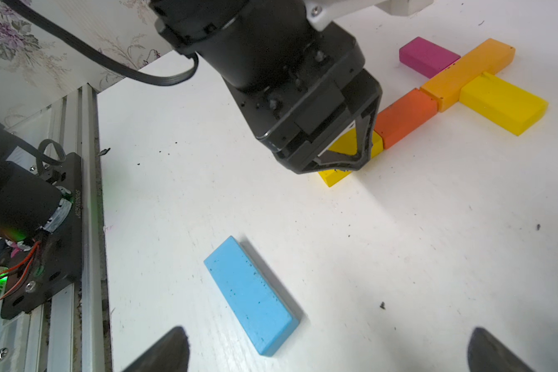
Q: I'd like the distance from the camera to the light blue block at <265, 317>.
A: 18.6 centimeters
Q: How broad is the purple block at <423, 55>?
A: 3.5 centimeters
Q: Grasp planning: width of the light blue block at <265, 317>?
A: 2.9 centimeters
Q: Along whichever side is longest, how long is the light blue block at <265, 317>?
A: 8.6 centimeters
